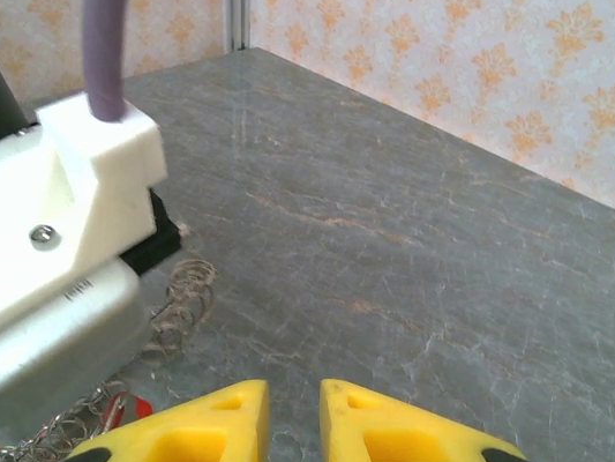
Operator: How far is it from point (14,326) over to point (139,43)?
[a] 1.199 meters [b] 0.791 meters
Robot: [b]
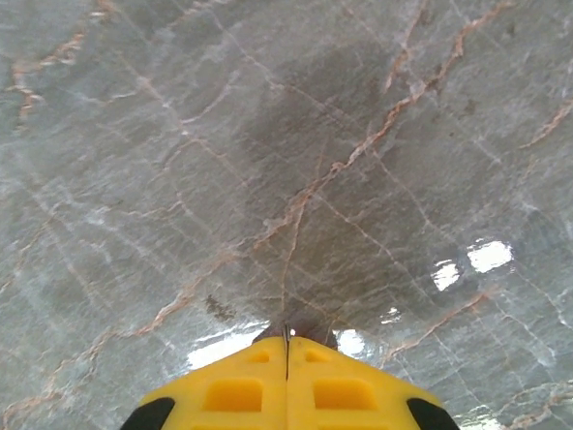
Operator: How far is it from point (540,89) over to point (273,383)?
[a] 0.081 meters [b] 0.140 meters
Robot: [a]
